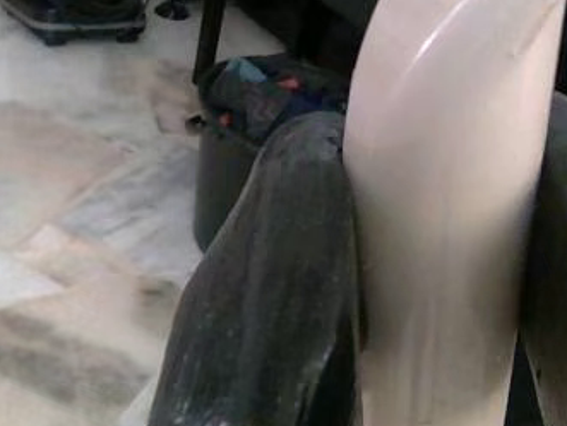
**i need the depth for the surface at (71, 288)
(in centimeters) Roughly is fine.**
100

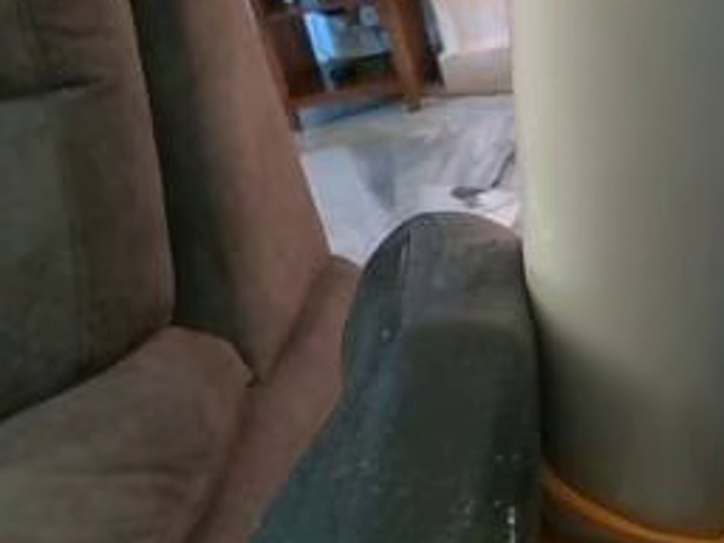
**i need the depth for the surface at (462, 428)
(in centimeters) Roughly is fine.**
7

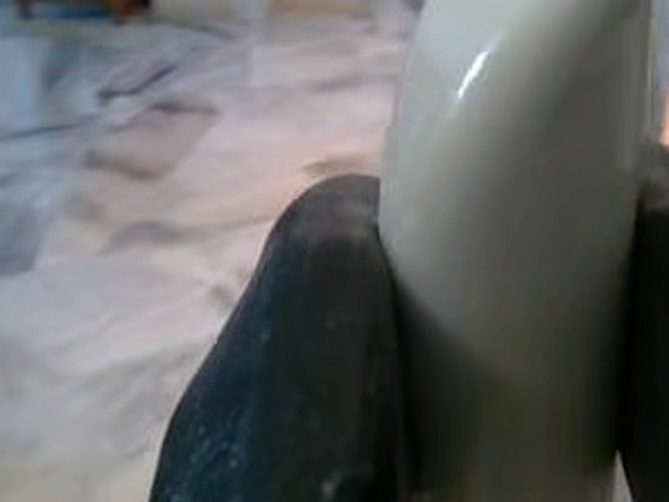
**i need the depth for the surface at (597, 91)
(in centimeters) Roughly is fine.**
6

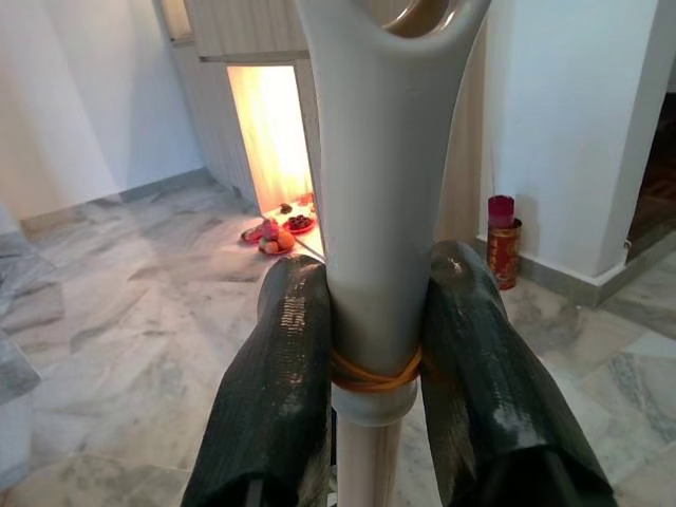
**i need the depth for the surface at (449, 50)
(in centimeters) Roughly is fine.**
6

